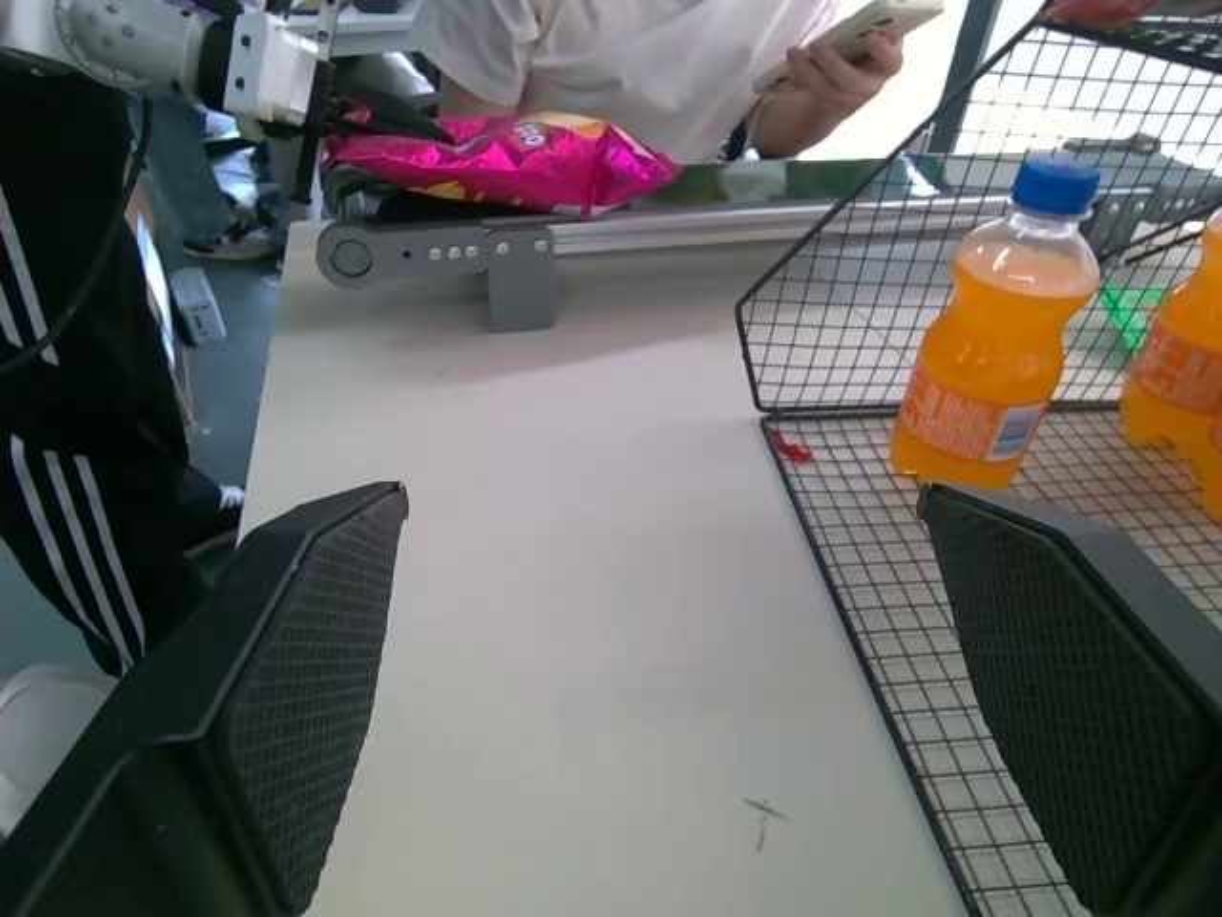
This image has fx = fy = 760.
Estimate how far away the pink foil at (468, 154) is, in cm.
47.0
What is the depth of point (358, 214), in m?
0.456
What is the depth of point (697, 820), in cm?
24.8
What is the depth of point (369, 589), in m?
0.087
